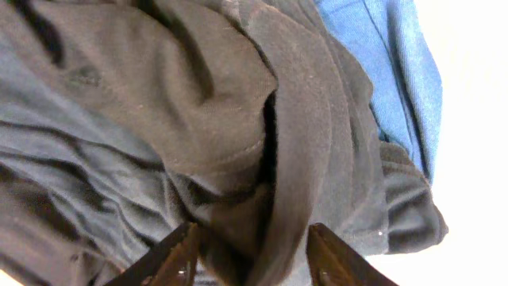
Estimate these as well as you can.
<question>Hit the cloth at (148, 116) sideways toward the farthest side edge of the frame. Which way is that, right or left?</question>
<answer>Right.</answer>
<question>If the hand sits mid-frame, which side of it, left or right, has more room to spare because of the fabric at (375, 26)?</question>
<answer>Left.</answer>
